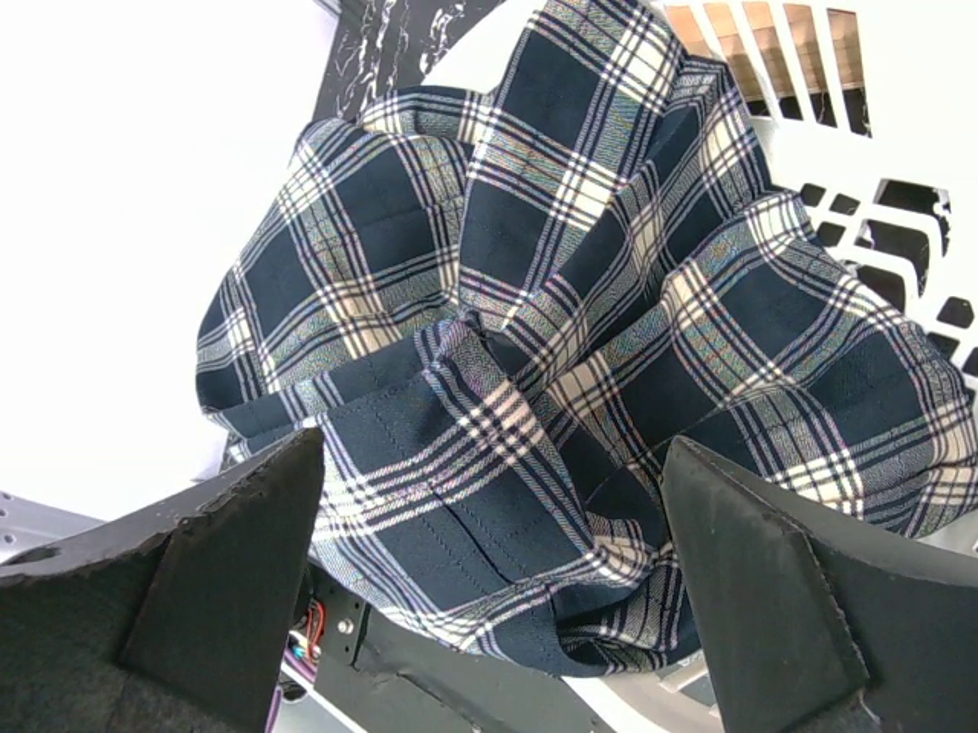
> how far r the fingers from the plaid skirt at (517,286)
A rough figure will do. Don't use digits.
Seven inches
